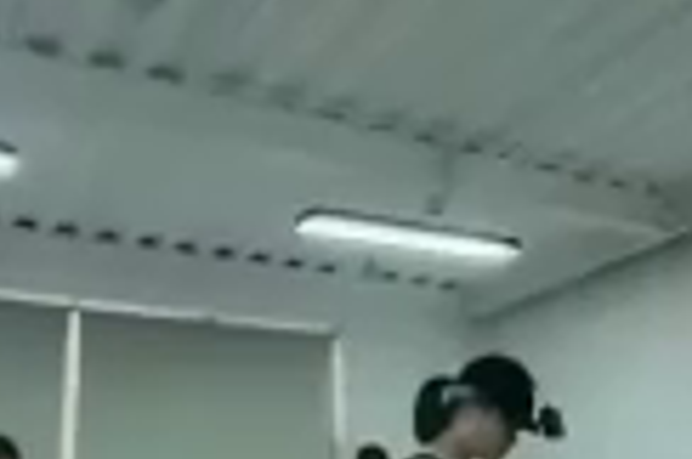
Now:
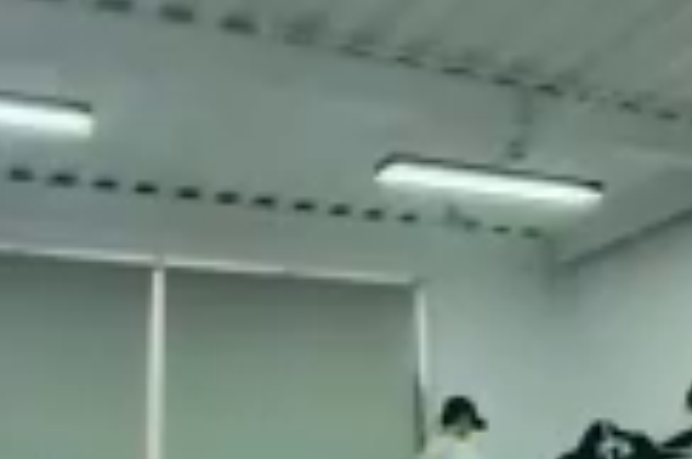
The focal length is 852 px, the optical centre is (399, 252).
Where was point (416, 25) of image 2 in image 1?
[342, 81]
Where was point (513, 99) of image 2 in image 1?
[434, 155]
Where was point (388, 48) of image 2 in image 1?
[313, 101]
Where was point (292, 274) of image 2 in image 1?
[209, 320]
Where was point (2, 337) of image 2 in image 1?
out of view
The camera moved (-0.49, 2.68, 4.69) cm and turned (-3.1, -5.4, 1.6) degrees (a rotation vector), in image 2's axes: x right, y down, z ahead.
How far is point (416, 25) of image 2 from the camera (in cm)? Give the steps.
Match in image 1: (342, 81)
Lens distortion: small
With the camera's turn undone = (342, 81) rotated by (3.1, 5.4, -1.6) degrees = (417, 33)
Disparity in y = 33 − 25 = 8 px, too small to triangulate
Depth ≈ 339.3 cm
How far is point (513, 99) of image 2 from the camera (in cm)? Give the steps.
Match in image 1: (434, 155)
Lens distortion: small
With the camera's turn undone = (434, 155) rotated by (3.1, 5.4, -1.6) degrees = (512, 105)
Disparity in y = 105 − 99 = 6 px, too small to triangulate
Depth ≈ 389.8 cm
